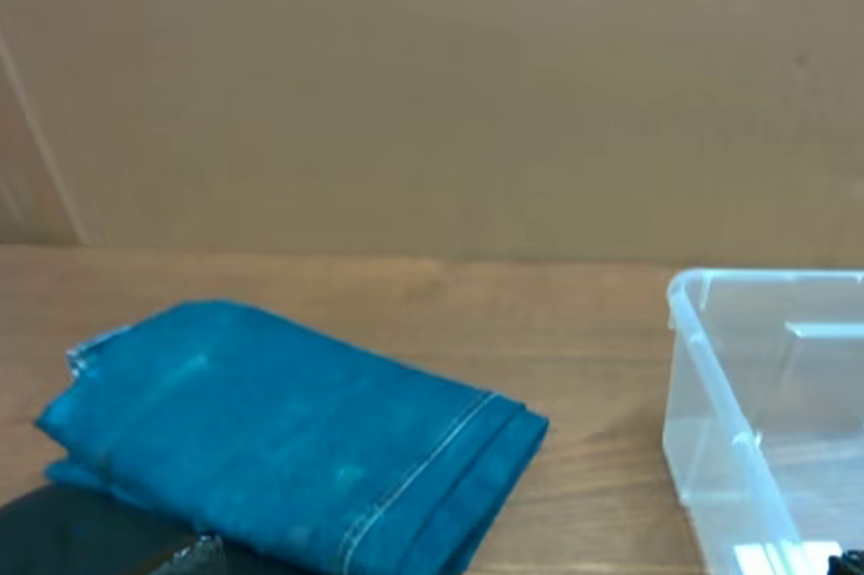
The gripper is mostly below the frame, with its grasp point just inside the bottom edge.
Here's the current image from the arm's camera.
Input: How much reach is still needed along the approach axis to get level with the blue denim cloth at (323, 454)? Answer in mm. Leave out the unit.
Output: 254
Input: If we only count the gripper's forward direction, how far is the black cloth at (63, 538) from the fingertips? Answer in mm. Leave out the unit.
Output: 195
Input: Quick one: is the black cloth at (63, 538) leftward of the tool tip?
Output: Yes.
Input: Is the blue denim cloth at (323, 454) on the gripper's right or left side?
Output: left
